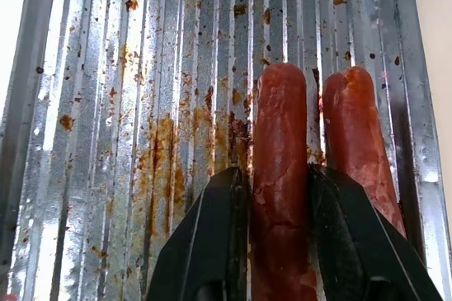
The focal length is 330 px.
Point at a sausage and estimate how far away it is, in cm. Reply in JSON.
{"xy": [280, 195], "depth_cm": 8.8}
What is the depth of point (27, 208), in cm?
10.1
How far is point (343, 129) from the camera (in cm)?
10.5
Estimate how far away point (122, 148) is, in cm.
11.1
